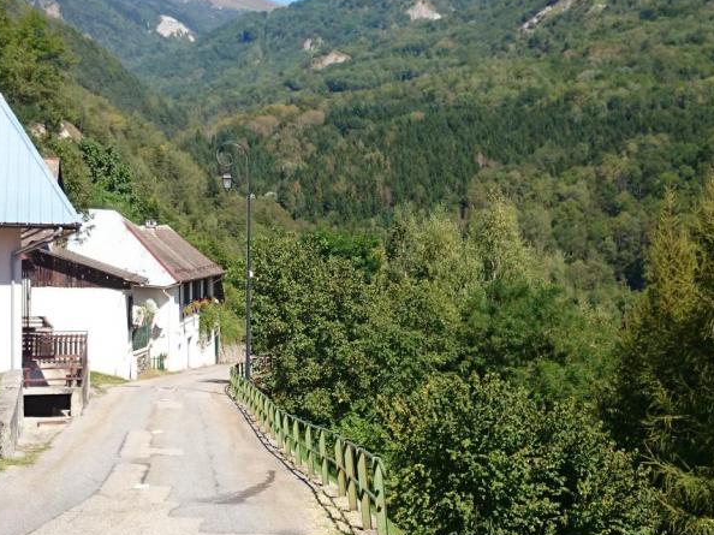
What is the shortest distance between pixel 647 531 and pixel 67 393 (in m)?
15.5

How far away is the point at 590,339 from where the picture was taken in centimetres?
3654

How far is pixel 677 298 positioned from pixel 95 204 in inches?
1543

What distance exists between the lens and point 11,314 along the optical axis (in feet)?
82.2

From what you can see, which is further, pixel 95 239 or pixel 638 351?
pixel 95 239

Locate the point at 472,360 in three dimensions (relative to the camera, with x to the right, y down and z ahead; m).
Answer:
(4.05, 3.25, 36.04)

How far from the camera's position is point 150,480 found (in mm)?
15892

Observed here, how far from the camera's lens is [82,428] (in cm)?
2275

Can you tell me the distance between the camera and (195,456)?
753 inches

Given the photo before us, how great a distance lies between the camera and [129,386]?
35475 mm

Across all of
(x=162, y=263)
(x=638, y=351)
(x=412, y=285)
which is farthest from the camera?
(x=162, y=263)

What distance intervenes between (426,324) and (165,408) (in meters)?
10.5

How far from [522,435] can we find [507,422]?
31 centimetres

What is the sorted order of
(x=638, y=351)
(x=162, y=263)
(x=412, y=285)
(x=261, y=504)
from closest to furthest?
1. (x=261, y=504)
2. (x=638, y=351)
3. (x=412, y=285)
4. (x=162, y=263)

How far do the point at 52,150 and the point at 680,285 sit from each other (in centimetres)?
3743

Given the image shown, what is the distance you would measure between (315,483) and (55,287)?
22291mm

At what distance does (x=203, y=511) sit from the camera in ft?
43.1

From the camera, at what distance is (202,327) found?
55.7m

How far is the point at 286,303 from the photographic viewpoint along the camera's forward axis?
28.6 m

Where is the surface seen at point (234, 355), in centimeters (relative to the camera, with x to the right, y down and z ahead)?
(-760, 545, 6249)

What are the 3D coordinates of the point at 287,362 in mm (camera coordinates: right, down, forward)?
(-1948, 2659, 28285)

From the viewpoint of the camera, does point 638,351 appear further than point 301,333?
No
